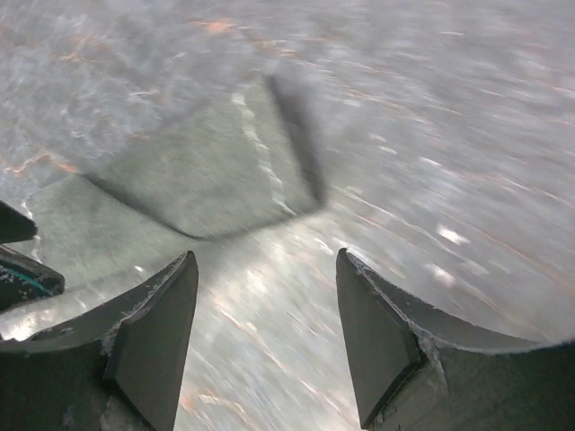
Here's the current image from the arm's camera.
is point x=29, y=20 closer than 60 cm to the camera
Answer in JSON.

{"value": true}

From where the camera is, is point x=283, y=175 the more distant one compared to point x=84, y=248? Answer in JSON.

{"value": false}

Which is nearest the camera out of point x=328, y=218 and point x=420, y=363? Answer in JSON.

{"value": "point x=420, y=363"}

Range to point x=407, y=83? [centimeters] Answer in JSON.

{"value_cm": 25.0}

